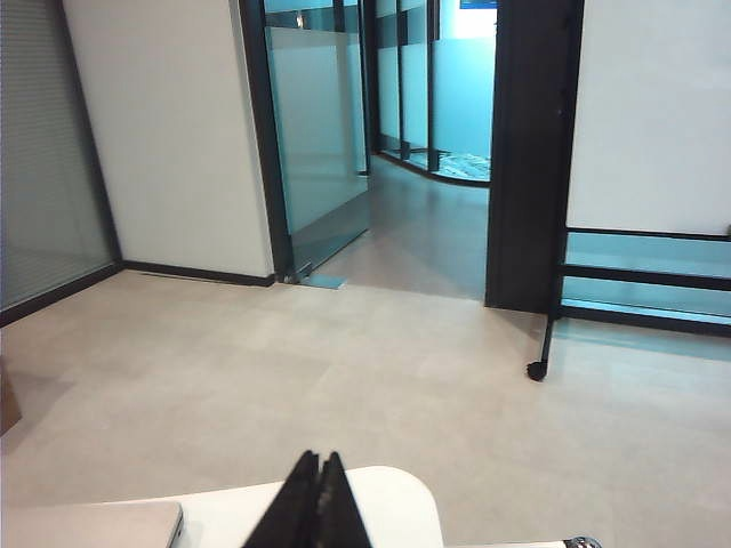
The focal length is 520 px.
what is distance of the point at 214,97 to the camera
The point at 214,97 sits about 7.7 ft away.
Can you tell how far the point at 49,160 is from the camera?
8.2 ft, roughly.
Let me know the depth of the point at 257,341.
Depth: 6.9 ft.
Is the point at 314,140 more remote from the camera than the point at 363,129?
no
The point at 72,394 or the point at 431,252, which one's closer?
Going with the point at 72,394.
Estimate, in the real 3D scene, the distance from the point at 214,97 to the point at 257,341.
I'd say 3.7 ft.
